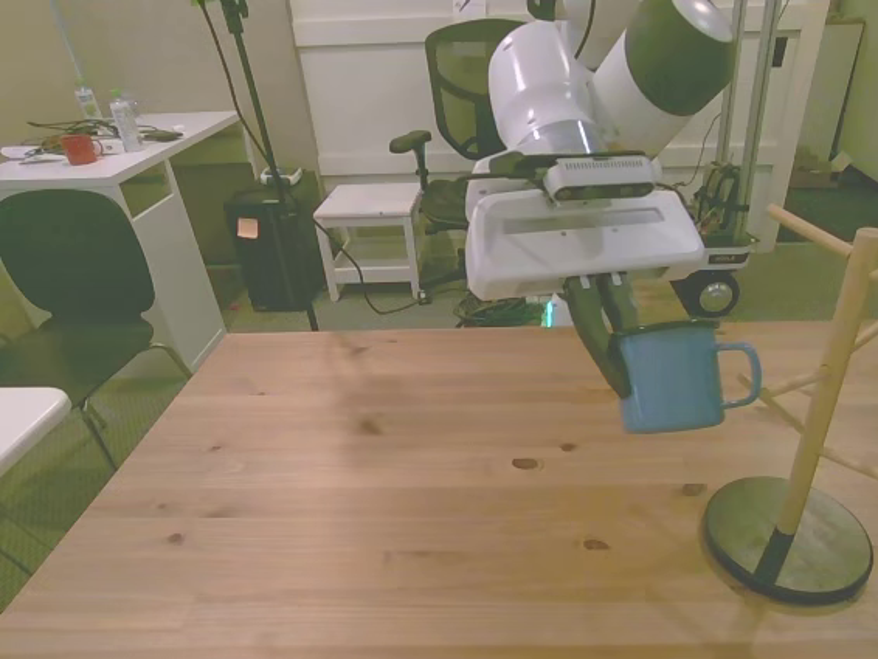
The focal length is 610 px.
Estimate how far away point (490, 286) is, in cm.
47.8
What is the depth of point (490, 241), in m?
0.477
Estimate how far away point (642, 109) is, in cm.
52.5
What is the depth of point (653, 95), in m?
0.510
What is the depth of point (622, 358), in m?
0.470
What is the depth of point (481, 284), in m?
0.477
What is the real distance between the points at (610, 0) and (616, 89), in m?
0.196
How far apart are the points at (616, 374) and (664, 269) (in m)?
0.117
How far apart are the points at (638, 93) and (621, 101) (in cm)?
1.8
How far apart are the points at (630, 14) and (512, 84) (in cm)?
24.1
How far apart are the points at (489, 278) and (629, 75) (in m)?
0.219
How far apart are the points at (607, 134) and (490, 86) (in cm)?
11.5
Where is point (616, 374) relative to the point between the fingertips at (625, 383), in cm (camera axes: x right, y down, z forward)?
-0.9, -0.7, -0.8
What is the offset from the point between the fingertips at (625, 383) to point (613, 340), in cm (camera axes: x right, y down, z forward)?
-1.0, -3.4, -0.1
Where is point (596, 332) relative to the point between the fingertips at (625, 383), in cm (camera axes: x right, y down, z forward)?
-2.3, -4.0, 0.0
